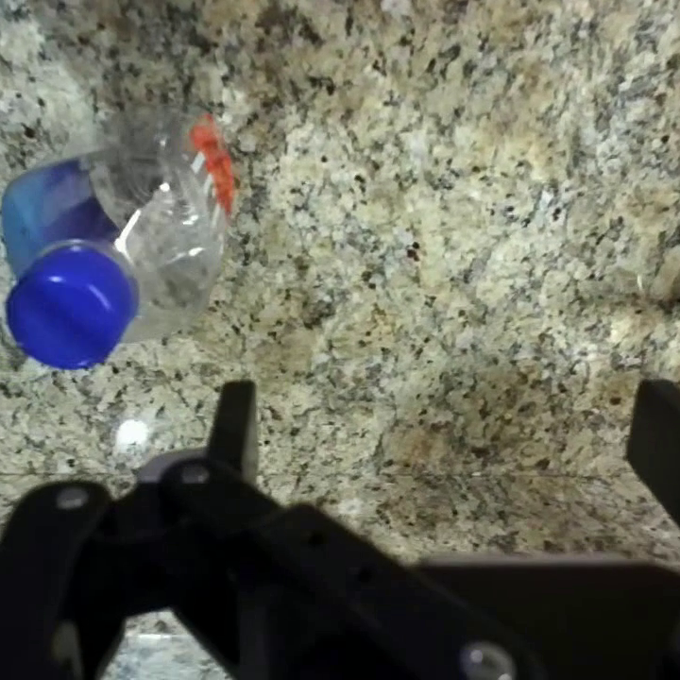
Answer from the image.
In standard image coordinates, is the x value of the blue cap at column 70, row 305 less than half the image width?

Yes.

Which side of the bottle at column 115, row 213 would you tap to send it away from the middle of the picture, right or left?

Right.

